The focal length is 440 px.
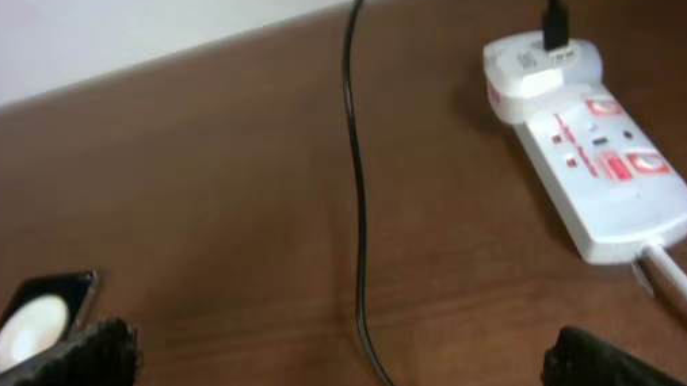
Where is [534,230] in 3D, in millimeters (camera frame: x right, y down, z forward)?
(120, 24, 275)

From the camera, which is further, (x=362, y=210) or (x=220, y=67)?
(x=220, y=67)

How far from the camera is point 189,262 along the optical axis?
1.080 ft

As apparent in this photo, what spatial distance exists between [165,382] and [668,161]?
0.349 metres

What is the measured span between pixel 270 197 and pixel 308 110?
10.6cm

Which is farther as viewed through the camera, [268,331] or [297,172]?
[297,172]

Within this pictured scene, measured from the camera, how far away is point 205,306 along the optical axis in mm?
300

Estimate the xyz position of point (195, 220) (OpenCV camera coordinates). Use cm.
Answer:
(-12.0, 2.2, 35.7)

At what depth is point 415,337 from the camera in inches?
9.86

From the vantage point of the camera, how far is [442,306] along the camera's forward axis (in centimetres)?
25.8

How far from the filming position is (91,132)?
490 millimetres

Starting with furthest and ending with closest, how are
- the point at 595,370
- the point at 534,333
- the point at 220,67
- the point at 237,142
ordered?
1. the point at 220,67
2. the point at 237,142
3. the point at 534,333
4. the point at 595,370

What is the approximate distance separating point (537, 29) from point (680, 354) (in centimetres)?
30.6

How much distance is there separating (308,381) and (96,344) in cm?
18.6

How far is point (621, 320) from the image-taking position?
0.230 m

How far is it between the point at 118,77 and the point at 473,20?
0.440 meters

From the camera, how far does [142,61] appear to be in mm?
567

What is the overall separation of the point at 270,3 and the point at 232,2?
0.148ft

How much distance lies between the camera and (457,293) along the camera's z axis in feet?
0.859

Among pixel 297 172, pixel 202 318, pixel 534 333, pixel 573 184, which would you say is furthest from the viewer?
pixel 297 172

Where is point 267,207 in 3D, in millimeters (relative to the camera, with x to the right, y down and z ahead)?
(-60, 12, 346)

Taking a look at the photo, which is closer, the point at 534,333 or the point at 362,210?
the point at 534,333

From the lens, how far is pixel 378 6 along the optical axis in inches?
20.36
